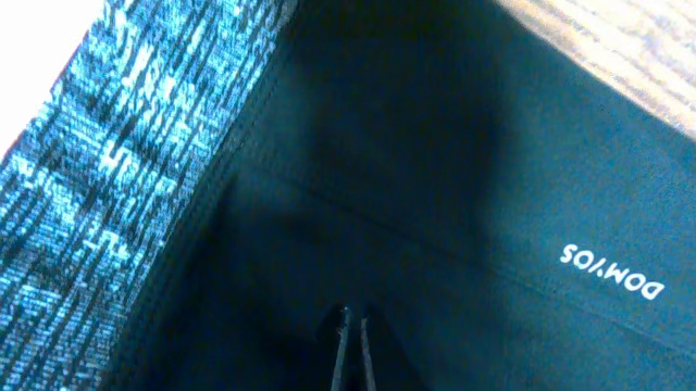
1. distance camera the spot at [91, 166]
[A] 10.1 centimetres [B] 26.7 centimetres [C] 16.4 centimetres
A
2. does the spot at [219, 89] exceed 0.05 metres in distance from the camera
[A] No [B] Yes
B
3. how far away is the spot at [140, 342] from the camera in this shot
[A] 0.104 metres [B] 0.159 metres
A
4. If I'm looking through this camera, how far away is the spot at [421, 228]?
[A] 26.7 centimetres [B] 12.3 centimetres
B
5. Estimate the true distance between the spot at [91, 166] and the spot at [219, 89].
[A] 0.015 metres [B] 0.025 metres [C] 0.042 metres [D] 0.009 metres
C
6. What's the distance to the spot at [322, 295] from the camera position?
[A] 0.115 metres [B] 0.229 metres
A
